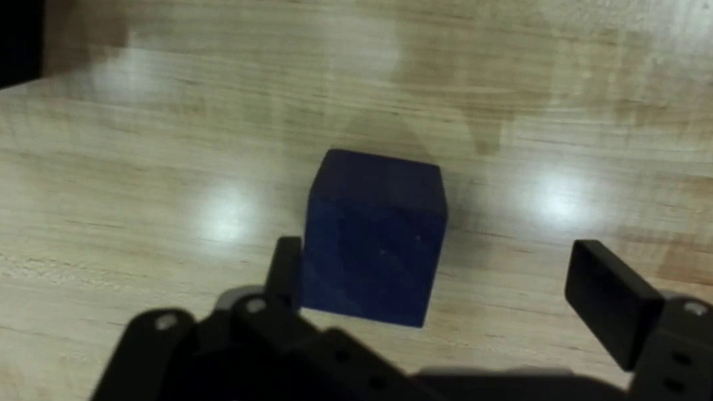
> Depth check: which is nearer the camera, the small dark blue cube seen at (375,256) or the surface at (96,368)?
Of the small dark blue cube seen at (375,256) and the surface at (96,368), the camera is closer to the small dark blue cube seen at (375,256).
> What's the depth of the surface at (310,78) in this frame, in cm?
The distance between the lens and the surface at (310,78) is 20.4 cm.
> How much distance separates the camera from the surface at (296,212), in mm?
The distance between the lens and the surface at (296,212) is 231 mm.
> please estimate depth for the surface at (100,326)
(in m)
The camera is separated from the surface at (100,326) by 0.274 m.
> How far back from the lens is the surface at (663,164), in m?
The surface at (663,164) sits 0.203 m from the camera.
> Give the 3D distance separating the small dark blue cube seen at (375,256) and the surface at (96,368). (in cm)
The Euclidean distance from the small dark blue cube seen at (375,256) to the surface at (96,368) measures 21.3 cm.
